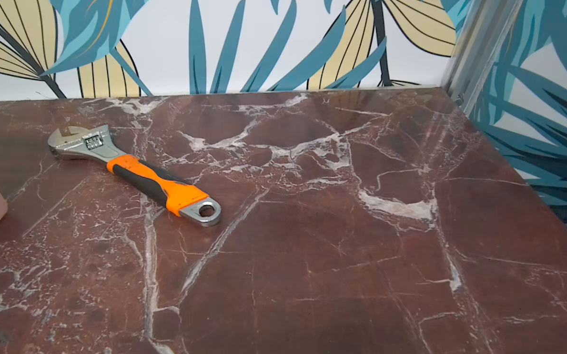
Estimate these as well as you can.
Input: I need to know if the spot at pixel (347, 161) is closer than 20 cm to the camera.
Output: no
Input: What's the depth of the spot at pixel (91, 84) in this frame? Tell me briefly.
Output: Around 41.4 cm.
Input: whats closer to the camera the spot at pixel (52, 20) or the spot at pixel (144, 315)
Tell me briefly.
Output: That would be the spot at pixel (144, 315).
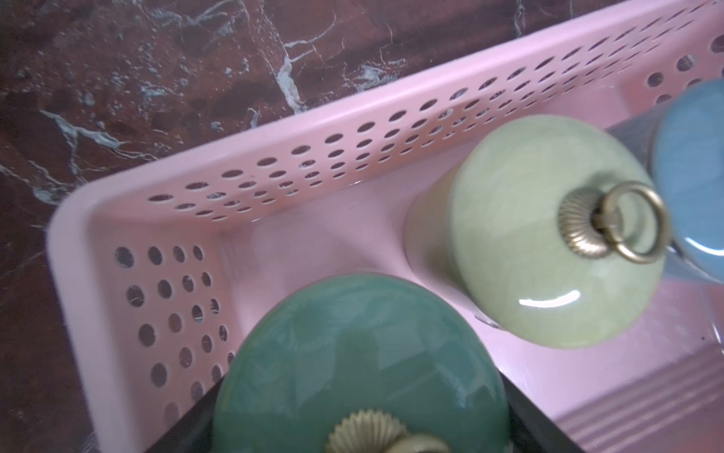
Input: I need to know if the spot at pixel (388, 204) is closer than 8 cm to the camera.
Output: no
Input: What's the depth of the spot at pixel (144, 367) in this frame? Tell me briefly.
Output: Around 9.3 cm.
Input: whats closer to the camera the spot at pixel (83, 23) or the spot at pixel (356, 278)
Tell me briefly.
Output: That would be the spot at pixel (356, 278).
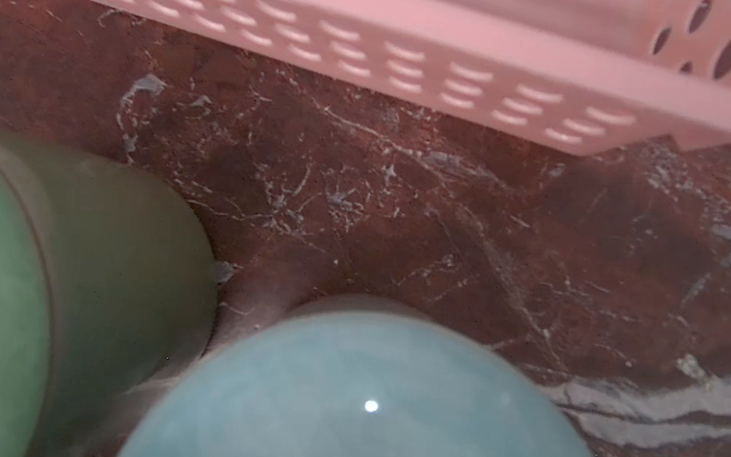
Input: I need to know if the spot at pixel (179, 74) is closer than 7.1 cm to the camera.
Output: no
Input: What's the depth of the spot at pixel (287, 377) in this frame? Tell me briefly.
Output: Around 6.7 cm.
Input: whats closer to the camera the spot at pixel (284, 364) or the spot at pixel (228, 72)
Tell me briefly.
Output: That would be the spot at pixel (284, 364).
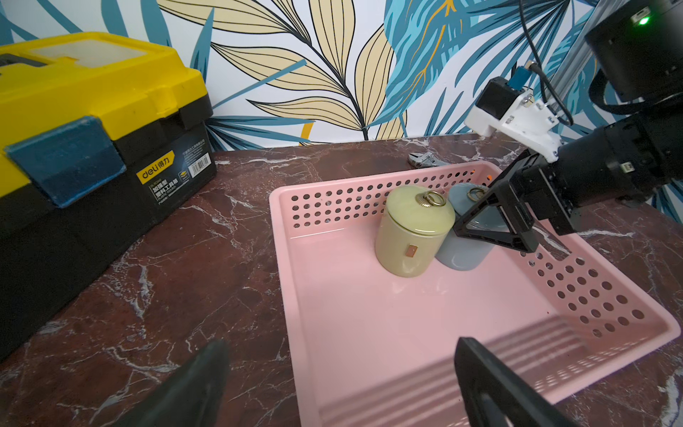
Input: I need to know if the spot at pixel (392, 84) is closer than 30 cm to the camera.
Output: no
Input: What's the depth of the spot at pixel (375, 151) in this frame? Tell me briefly.
Output: Around 52.8 cm.
Input: whats closer to the camera the spot at pixel (228, 95) or the spot at pixel (75, 338)
Tell me briefly.
Output: That would be the spot at pixel (75, 338).
